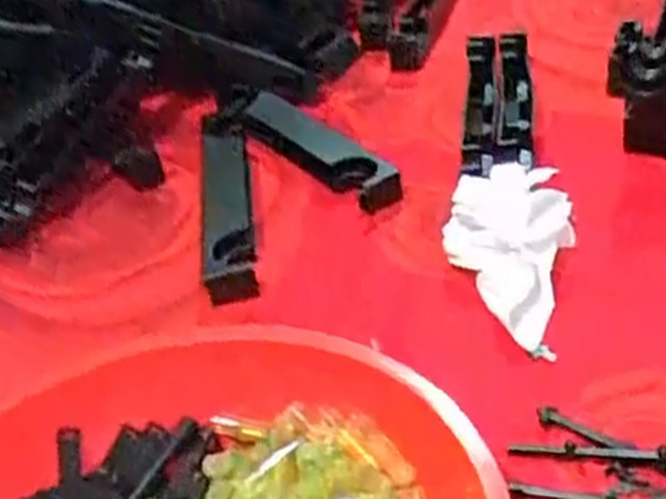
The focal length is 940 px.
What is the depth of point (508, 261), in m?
0.51
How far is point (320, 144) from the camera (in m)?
0.63
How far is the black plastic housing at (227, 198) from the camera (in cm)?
62.2
